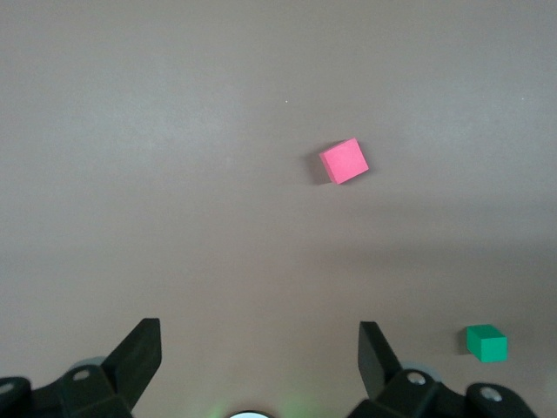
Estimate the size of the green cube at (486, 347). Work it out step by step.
Actual size ≈ 7.2 cm
Edges: (486, 324), (486, 361)
Size in pixels = 361 - 324 = 37 px
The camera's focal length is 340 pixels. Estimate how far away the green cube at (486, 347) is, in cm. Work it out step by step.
Distance from the camera = focal length × actual size / size in pixels = 340 × 7.2 / 37 = 66.2 cm
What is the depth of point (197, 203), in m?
0.634
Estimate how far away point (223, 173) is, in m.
0.626
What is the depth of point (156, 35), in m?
0.587
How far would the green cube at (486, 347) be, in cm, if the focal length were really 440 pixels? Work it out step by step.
Distance from the camera = focal length × actual size / size in pixels = 440 × 7.2 / 37 = 85.6 cm
